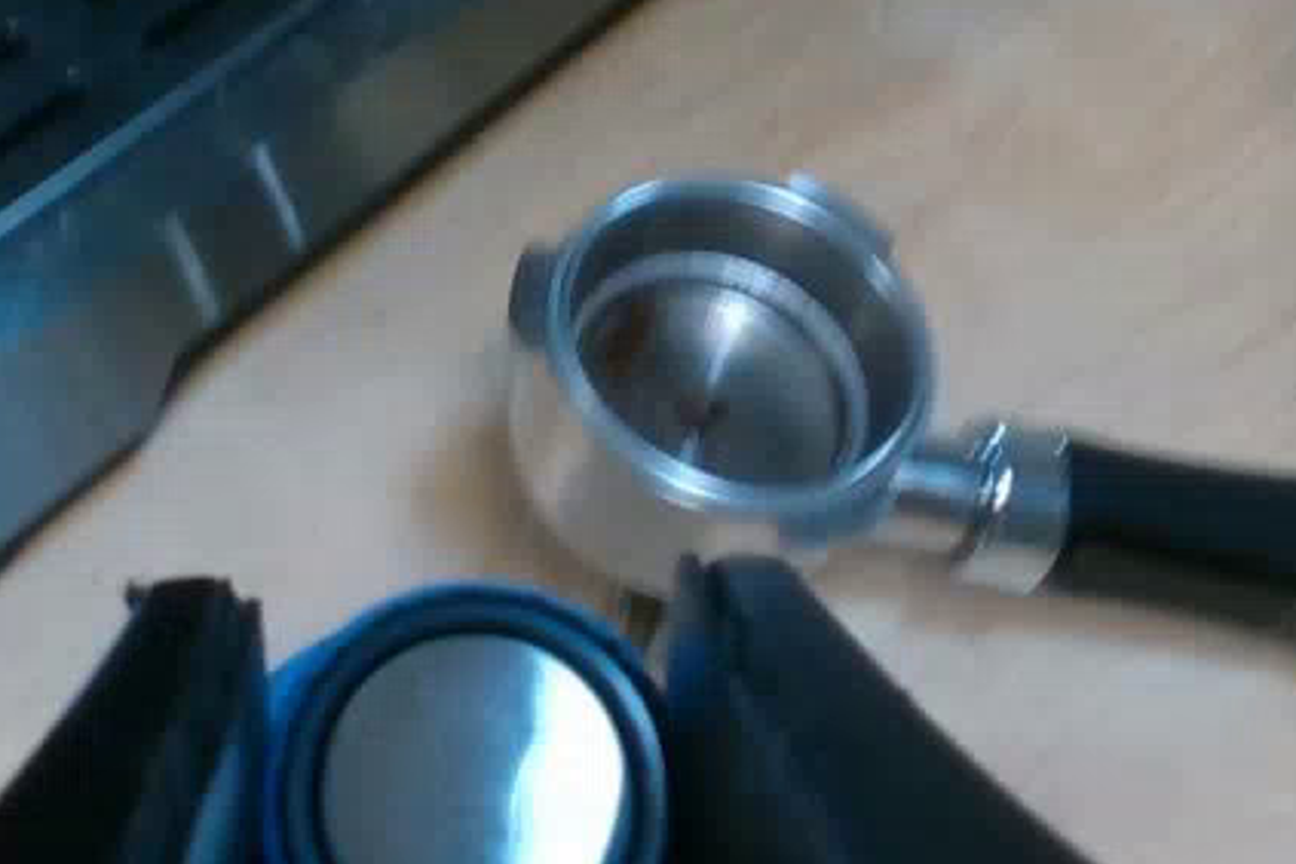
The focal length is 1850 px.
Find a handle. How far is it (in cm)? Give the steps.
Location: (1248, 546)
Opposite edges: (1206, 611), (1226, 471)
Apparent span = sqrt((1226 - 1206)^2 + (611 - 471)^2) = 141 px
True span ≈ 2.3 cm
Depth = focal length * true span / apparent span = 1850 * 2.3 / 141 = 30.2 cm
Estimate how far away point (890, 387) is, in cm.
28.1
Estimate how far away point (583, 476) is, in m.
0.269
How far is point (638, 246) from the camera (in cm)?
29.2
